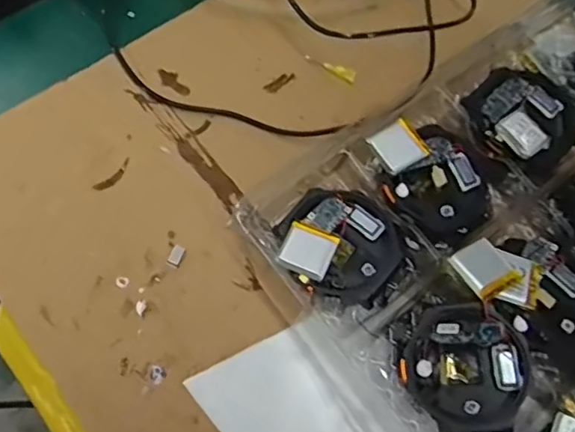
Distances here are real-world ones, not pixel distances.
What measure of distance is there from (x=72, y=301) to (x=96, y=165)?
0.237 feet

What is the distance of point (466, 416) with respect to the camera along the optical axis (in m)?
0.238

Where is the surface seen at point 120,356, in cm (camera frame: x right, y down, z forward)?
(-7.6, 6.4, 26.5)

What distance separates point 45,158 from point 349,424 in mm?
199

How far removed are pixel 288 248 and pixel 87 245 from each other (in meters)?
0.106

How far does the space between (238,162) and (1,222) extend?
12.2cm

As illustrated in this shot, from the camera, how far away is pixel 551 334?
25.8 centimetres

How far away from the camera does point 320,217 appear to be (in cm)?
26.1

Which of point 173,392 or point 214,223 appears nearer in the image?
point 173,392

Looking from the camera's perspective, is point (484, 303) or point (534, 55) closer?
point (484, 303)

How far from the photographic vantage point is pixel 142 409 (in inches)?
10.12

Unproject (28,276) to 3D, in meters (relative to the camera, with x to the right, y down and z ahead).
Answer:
(-0.124, 0.029, 0.276)

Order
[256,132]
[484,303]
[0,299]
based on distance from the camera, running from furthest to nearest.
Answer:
[256,132]
[0,299]
[484,303]

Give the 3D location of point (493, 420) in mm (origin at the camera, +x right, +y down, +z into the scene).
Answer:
(80, 80, 233)

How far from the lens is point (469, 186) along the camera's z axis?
0.924 feet

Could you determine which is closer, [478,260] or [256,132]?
[478,260]

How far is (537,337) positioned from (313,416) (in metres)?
0.102

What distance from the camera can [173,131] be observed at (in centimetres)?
31.3

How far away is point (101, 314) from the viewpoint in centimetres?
27.2

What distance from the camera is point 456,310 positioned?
246 mm

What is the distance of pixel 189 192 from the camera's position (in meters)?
0.301

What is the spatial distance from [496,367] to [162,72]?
0.737 ft

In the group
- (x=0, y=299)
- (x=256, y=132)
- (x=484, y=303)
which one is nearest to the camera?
(x=484, y=303)
